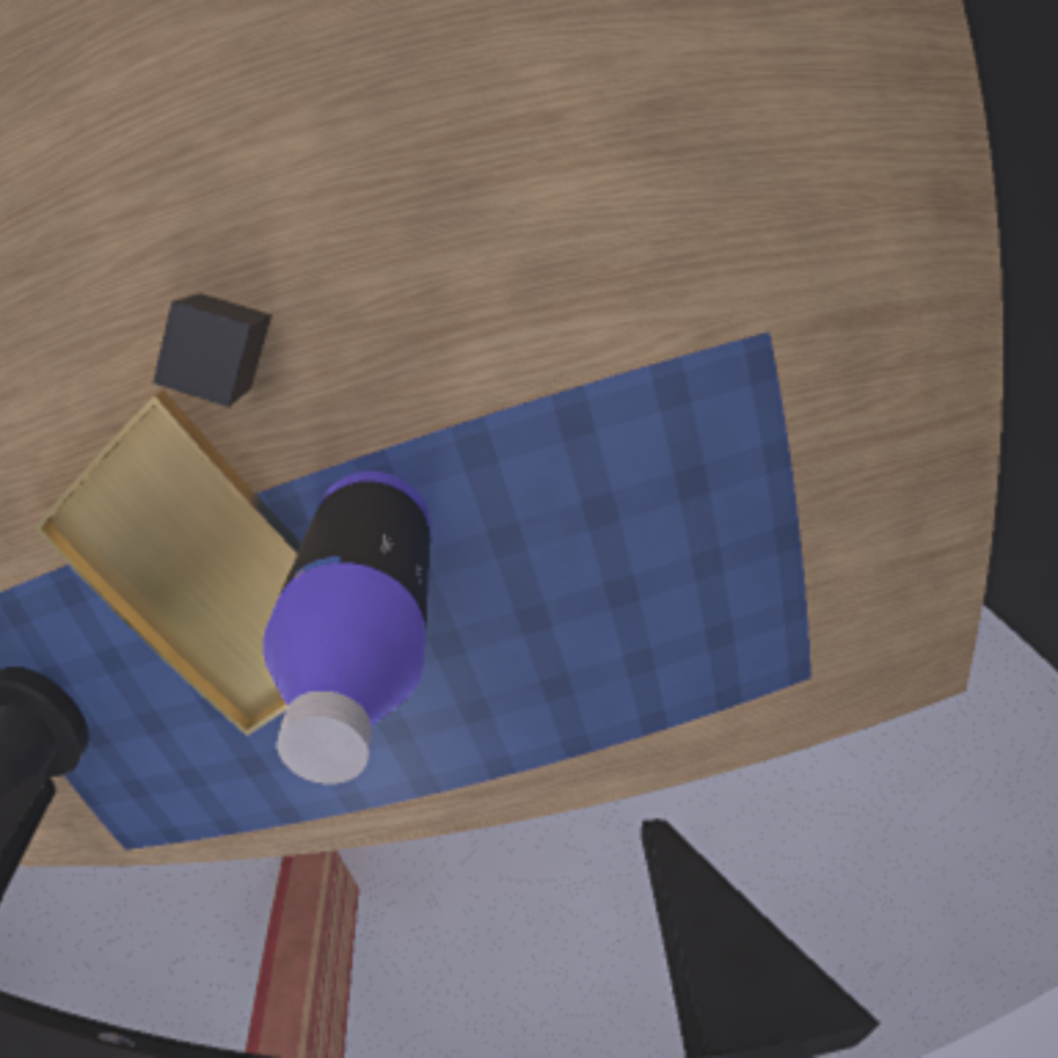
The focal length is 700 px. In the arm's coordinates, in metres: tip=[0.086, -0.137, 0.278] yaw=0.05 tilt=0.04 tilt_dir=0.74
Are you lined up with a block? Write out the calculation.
Block: at (210, 348)
Where the gripper would land: (408, 413)
Error right in the image ≈ -0.089 m
Error up in the image ≈ 0.041 m
Image right, in the arm's axes = (cos(yaw), sin(yaw)) = (cos(0.05), sin(0.05)) = (0.999, 0.050)
Image up, in the arm's axes = (-sin(yaw), cos(yaw)) = (-0.050, 0.999)
Move = error right × image right + error up × image up = -0.089 × (0.999, 0.050) + 0.041 × (-0.050, 0.999) = (-0.091, 0.037) m
Goal = tip + move = (0.086, -0.137) + (-0.091, 0.037) = (-0.005, -0.100) m
Length of the move = √((-0.091)² + 0.037²) = 0.098 m
Lined up (within 0.02 m)? 0.098 ≥ 0.02, so no
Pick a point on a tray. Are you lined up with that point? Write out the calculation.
Tray: at (180, 555)
Where the gripper would land: (408, 413)
Error right in the image ≈ -0.132 m
Error up in the image ≈ -0.082 m
Image right, in the arm's axes = (cos(yaw), sin(yaw)) = (cos(0.05), sin(0.05)) = (0.999, 0.050)
Image up, in the arm's axes = (-sin(yaw), cos(yaw)) = (-0.050, 0.999)
Move = error right × image right + error up × image up = -0.132 × (0.999, 0.050) + (-0.082) × (-0.050, 0.999) = (-0.128, -0.089) m
Goal = tip + move = (0.086, -0.137) + (-0.128, -0.089) = (-0.042, -0.226) m
Length of the move = √((-0.128)² + (-0.089)²) = 0.156 m
Lined up (within 0.02 m)? 0.156 ≥ 0.02, so no
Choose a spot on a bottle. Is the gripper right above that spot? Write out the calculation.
Bottle: at (351, 624)
Where the gripper would land: (408, 413)
Error right in the image ≈ -0.013 m
Error up in the image ≈ -0.039 m
Image right, in the arm's axes = (cos(yaw), sin(yaw)) = (cos(0.05), sin(0.05)) = (0.999, 0.050)
Image up, in the arm's axes = (-sin(yaw), cos(yaw)) = (-0.050, 0.999)
Move = error right × image right + error up × image up = -0.013 × (0.999, 0.050) + (-0.039) × (-0.050, 0.999) = (-0.011, -0.040) m
Goal = tip + move = (0.086, -0.137) + (-0.011, -0.040) = (0.075, -0.177) m
Length of the move = √((-0.011)² + (-0.040)²) = 0.041 m
Lined up (within 0.02 m)? 0.041 ≥ 0.02, so no
